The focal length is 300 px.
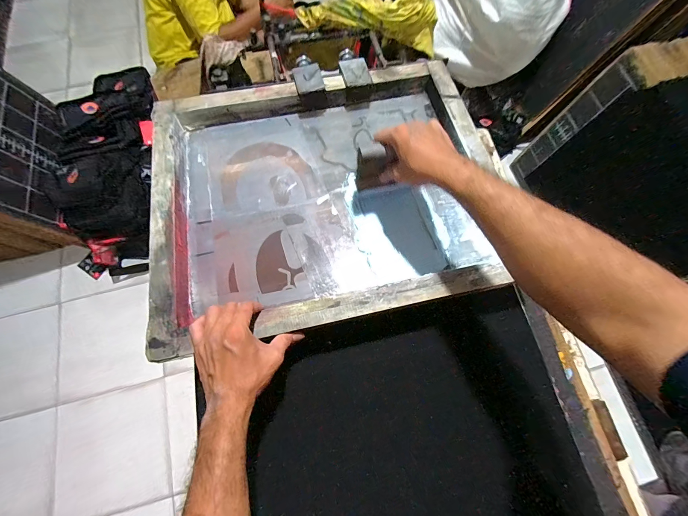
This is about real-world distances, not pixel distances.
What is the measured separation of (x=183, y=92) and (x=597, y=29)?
1394mm

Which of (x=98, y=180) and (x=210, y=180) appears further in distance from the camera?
(x=98, y=180)

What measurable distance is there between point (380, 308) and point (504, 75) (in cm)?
118.8

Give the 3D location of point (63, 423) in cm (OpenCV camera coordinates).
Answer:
(-101.2, 59.6, 106.9)

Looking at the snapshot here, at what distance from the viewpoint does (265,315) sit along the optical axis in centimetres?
41.3

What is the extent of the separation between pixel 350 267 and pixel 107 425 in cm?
122.6

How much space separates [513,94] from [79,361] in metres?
2.11

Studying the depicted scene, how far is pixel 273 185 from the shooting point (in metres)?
0.53

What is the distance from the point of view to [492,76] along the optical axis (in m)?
1.16

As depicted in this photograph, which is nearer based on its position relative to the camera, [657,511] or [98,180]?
[657,511]

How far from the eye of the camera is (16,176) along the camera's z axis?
990 mm

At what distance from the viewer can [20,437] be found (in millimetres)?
1024

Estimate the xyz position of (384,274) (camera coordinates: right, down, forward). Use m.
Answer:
(0.065, 0.027, 0.474)

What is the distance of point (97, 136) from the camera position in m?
1.11

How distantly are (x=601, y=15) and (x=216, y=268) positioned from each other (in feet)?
4.80

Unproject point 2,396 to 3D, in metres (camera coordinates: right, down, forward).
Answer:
(-1.205, 0.488, 1.048)

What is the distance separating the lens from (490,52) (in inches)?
42.09

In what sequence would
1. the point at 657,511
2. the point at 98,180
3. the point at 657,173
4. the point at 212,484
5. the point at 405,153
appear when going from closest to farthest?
the point at 212,484 → the point at 405,153 → the point at 657,511 → the point at 657,173 → the point at 98,180

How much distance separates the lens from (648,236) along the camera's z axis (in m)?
1.03

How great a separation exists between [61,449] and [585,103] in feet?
7.17

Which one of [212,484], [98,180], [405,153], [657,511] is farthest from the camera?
[98,180]

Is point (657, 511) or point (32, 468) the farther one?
point (32, 468)

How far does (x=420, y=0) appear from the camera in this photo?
621 millimetres
